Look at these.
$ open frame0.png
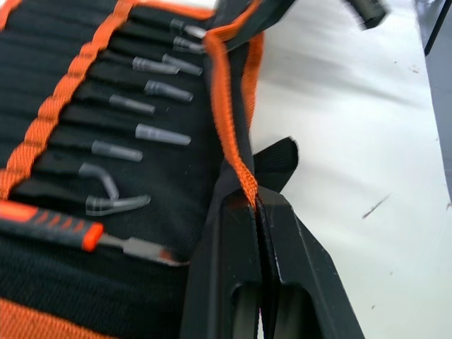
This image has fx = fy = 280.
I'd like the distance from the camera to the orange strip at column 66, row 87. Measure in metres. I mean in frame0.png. 0.154
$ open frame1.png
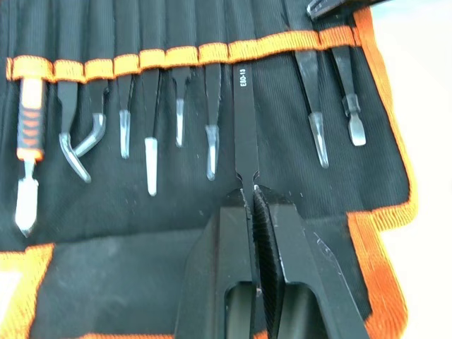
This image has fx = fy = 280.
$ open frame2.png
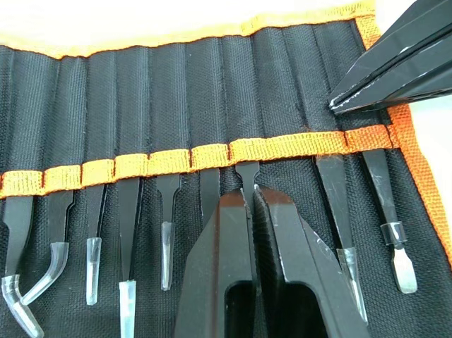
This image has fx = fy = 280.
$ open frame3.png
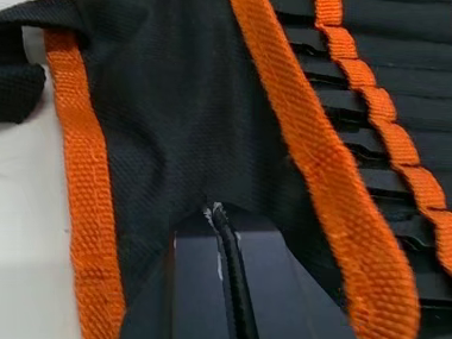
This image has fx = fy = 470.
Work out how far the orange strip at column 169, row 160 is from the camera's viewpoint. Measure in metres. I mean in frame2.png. 0.114
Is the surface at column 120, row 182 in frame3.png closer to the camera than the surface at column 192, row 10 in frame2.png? Yes.
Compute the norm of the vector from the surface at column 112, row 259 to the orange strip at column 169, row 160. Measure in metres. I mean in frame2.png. 0.044
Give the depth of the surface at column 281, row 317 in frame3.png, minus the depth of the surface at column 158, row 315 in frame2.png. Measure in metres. -0.036
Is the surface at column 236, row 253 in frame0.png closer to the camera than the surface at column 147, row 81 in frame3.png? Yes.
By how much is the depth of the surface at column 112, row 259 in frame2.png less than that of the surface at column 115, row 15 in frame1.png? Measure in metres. 0.053
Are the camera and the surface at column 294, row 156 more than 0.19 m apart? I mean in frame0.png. No.
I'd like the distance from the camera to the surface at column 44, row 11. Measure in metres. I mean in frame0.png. 0.179
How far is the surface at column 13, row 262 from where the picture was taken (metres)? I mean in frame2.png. 0.104
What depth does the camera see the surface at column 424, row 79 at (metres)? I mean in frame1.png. 0.137
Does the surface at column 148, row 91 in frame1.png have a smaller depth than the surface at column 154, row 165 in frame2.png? No.
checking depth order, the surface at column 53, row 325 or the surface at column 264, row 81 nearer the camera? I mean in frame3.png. surface at column 53, row 325
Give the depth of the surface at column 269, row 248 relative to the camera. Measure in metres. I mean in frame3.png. 0.074
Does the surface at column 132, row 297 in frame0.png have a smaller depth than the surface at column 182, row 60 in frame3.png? Yes.
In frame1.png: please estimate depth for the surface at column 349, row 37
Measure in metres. 0.144
